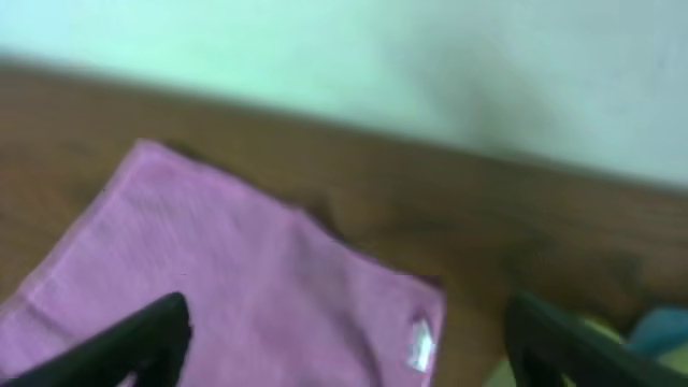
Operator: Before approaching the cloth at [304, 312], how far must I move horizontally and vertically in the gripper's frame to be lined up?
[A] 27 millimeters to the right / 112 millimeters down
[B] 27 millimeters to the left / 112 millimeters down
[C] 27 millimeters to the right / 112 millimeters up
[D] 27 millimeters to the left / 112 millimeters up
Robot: [B] 27 millimeters to the left / 112 millimeters down
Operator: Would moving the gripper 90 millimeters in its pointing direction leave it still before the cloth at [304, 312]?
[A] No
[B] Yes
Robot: [B] Yes
